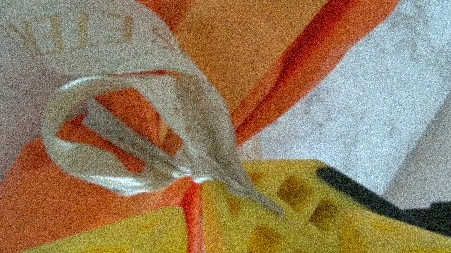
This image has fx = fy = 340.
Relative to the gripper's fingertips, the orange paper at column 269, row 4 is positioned 0 centimeters right, 5 centimeters up and 4 centimeters forward.
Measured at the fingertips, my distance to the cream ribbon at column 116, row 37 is 6 centimeters.
